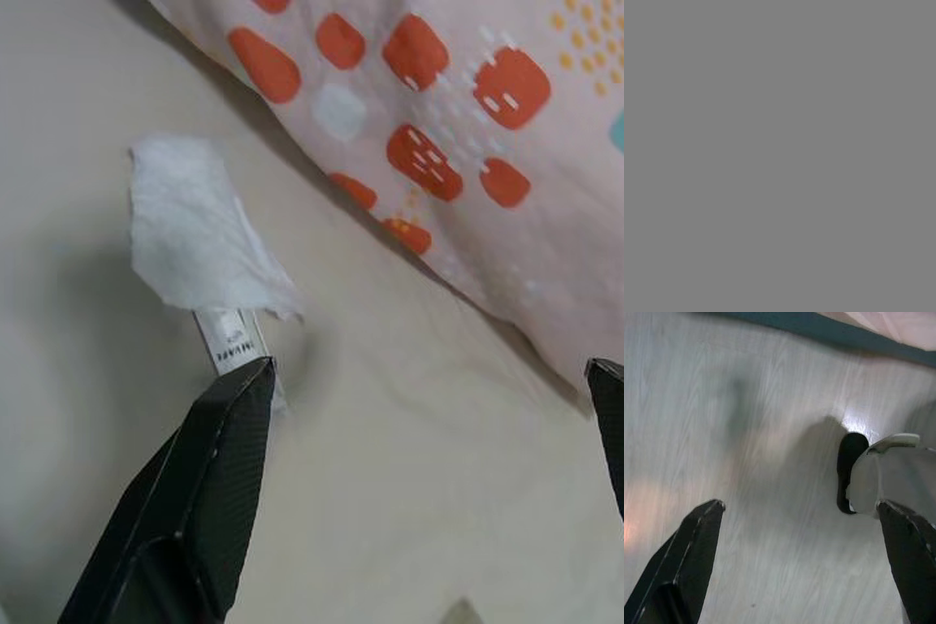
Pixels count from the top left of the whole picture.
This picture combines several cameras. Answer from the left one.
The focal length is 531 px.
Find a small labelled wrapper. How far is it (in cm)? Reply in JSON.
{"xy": [233, 341], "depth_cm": 26.0}
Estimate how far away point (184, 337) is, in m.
0.261
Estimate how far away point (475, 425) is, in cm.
35.5
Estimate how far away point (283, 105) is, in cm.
26.2
